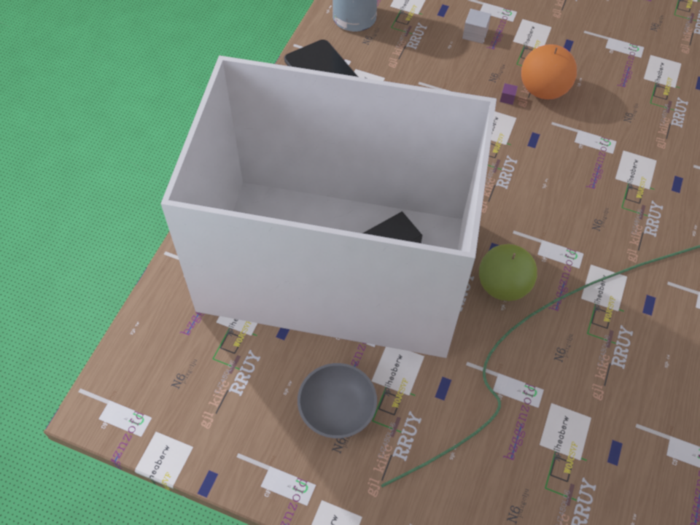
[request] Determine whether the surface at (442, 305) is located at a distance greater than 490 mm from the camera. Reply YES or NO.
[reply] YES.
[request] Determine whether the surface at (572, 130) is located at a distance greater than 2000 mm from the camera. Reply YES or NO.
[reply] NO.
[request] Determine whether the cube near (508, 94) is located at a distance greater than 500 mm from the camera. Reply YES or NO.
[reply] YES.
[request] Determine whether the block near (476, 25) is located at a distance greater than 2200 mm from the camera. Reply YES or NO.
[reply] NO.
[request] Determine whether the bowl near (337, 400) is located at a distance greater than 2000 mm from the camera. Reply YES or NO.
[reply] NO.
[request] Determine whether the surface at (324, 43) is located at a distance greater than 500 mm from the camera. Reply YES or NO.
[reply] YES.
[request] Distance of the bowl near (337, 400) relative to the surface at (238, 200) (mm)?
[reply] 301 mm.
